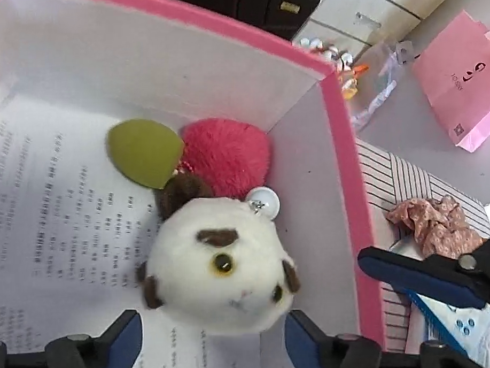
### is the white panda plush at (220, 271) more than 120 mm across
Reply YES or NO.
NO

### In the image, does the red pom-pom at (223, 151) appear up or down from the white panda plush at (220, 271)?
up

